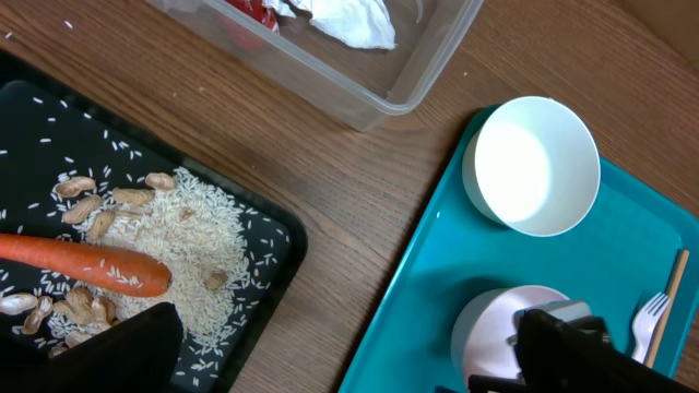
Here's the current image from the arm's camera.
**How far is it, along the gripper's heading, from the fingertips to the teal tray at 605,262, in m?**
roughly 0.225 m

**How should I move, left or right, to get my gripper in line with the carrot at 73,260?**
left

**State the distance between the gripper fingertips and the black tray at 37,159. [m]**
roughly 0.300 m

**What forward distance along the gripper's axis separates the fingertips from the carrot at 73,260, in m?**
roughly 0.134 m

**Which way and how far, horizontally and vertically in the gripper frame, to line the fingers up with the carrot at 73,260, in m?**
left by 0.198 m, then down by 0.078 m

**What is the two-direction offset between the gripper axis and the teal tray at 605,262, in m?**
right by 0.262 m, then down by 0.147 m

